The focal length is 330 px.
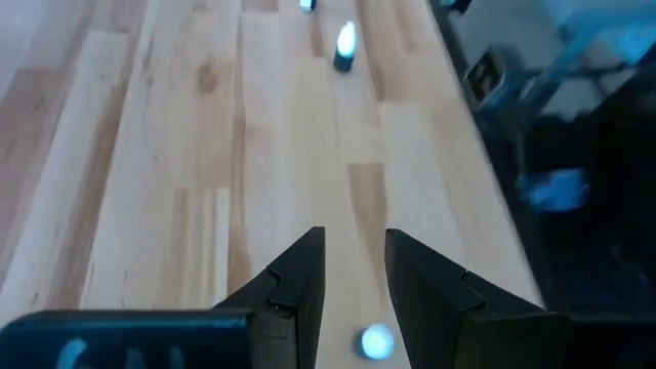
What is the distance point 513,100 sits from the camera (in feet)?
0.973

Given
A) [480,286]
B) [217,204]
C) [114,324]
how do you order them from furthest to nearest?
[217,204] > [480,286] > [114,324]

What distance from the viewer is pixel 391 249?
9.7cm

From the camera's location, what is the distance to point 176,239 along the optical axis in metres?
0.231

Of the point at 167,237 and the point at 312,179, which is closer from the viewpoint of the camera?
the point at 167,237

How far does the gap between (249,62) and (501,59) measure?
0.770 ft

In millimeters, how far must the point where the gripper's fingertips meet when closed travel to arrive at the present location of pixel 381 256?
143

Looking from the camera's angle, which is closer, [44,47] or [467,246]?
[467,246]

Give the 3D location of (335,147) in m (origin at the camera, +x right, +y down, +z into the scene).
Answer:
(0.005, -0.035, 0.287)

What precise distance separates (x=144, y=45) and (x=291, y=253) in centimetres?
31.9

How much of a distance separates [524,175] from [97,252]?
346 mm

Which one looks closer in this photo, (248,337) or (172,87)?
(248,337)

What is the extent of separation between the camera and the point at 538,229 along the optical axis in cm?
27.8

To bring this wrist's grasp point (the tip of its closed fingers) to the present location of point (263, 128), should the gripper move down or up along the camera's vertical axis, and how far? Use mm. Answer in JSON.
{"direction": "up", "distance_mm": 70}

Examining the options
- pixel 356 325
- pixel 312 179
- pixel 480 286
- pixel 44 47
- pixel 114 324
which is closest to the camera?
pixel 114 324

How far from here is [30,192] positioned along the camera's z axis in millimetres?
231

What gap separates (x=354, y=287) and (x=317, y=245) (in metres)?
0.155

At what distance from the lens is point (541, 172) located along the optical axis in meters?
0.306

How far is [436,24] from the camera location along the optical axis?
0.395 m

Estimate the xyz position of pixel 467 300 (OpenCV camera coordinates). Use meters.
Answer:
(0.026, 0.021, 0.062)

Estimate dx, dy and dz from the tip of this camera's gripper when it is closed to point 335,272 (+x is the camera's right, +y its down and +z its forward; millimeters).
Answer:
(-6, 41, 127)

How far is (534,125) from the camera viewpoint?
1.093ft

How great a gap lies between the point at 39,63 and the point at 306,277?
1.142 feet

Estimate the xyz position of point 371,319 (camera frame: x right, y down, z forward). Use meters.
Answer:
(0.028, 0.089, 0.224)

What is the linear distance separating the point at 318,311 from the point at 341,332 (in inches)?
5.84

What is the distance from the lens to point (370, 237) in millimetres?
253

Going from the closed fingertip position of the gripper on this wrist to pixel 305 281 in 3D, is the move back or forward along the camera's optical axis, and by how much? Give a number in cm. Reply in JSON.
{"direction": "back", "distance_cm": 4.1}
